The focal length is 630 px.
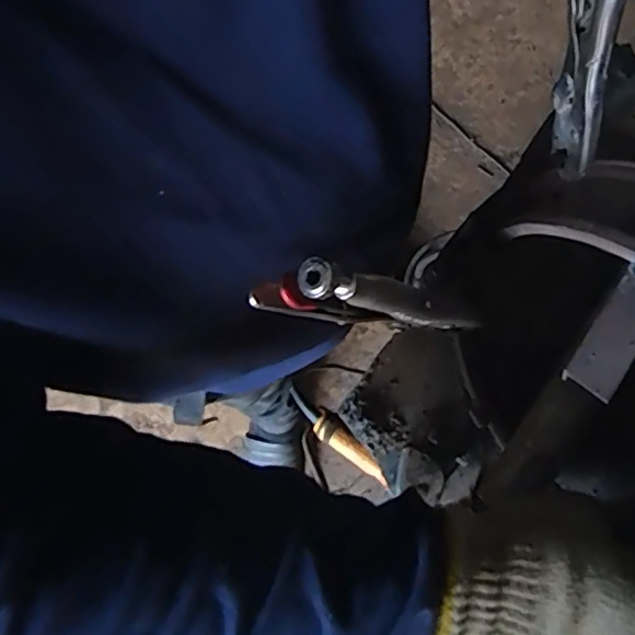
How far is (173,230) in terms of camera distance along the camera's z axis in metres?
0.247

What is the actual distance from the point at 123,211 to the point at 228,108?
0.053m

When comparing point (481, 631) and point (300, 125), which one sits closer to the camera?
point (300, 125)

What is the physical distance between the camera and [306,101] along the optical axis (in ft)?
0.802

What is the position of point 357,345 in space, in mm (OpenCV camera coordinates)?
(81, 51, 1243)

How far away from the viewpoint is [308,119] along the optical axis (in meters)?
0.253

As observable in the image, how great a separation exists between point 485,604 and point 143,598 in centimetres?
14.2

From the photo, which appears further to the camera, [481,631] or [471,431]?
[471,431]

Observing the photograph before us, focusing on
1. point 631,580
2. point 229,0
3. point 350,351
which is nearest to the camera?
point 229,0

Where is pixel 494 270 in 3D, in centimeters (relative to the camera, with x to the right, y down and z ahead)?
(11.8, -3.1, 40.9)

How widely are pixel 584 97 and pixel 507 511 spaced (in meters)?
0.230

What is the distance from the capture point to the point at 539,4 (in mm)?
1337

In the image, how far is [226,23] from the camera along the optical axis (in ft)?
0.671

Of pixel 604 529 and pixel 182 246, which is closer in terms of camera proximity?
pixel 182 246

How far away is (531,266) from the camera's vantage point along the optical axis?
40.9cm

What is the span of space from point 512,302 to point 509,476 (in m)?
0.111

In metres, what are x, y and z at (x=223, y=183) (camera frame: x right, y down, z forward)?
(-0.036, -0.054, 0.251)

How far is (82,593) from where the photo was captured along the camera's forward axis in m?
0.248

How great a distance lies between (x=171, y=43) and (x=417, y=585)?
0.232 meters

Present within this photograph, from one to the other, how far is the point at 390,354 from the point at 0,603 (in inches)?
9.41

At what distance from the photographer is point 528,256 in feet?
1.342

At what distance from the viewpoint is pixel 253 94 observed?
23.4 centimetres

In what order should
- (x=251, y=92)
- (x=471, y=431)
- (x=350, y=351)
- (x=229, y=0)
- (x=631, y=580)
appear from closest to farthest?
1. (x=229, y=0)
2. (x=251, y=92)
3. (x=631, y=580)
4. (x=471, y=431)
5. (x=350, y=351)
